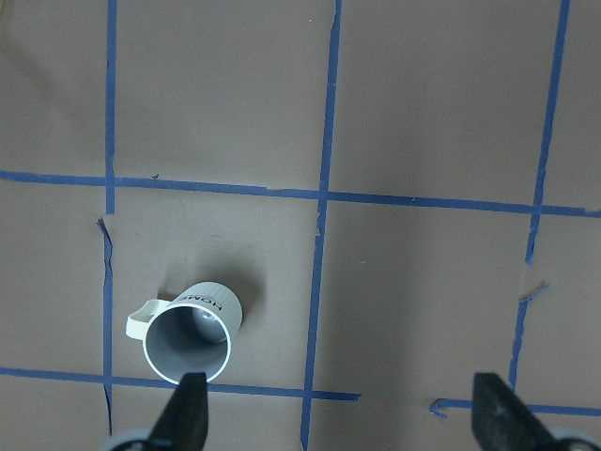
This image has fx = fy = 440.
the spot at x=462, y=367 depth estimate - 52 cm
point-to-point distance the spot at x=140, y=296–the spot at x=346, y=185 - 27 cm
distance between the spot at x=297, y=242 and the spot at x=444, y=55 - 26 cm
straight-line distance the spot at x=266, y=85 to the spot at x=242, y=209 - 14 cm
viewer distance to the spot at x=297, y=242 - 50 cm
